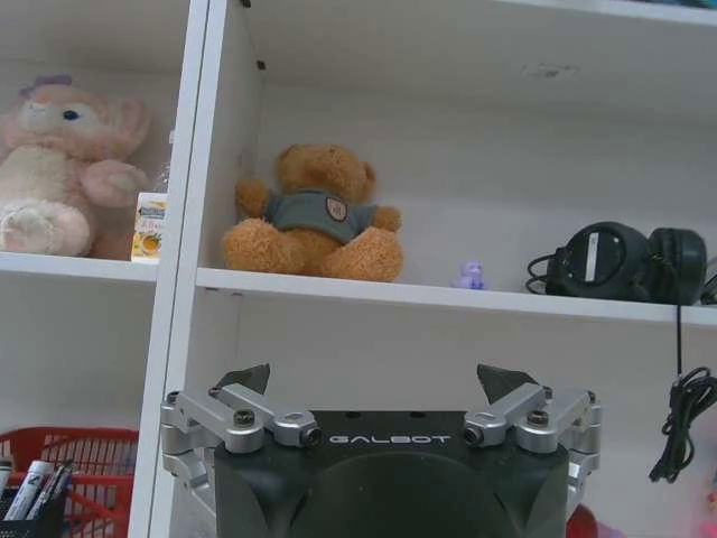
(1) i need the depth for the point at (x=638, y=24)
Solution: Approx. 50.7 cm.
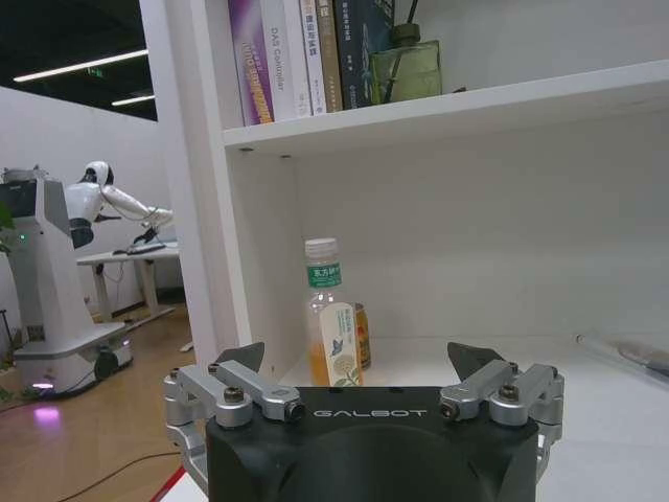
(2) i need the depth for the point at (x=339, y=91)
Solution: Approx. 49.4 cm.
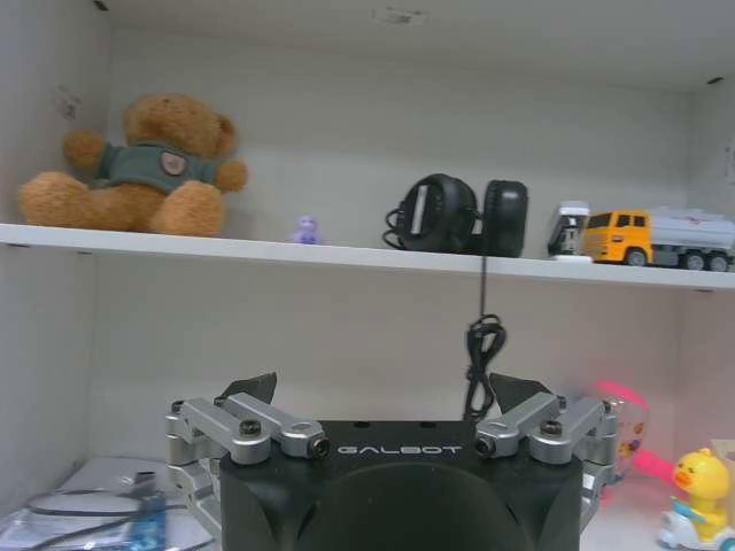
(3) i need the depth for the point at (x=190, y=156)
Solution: Approx. 59.2 cm.
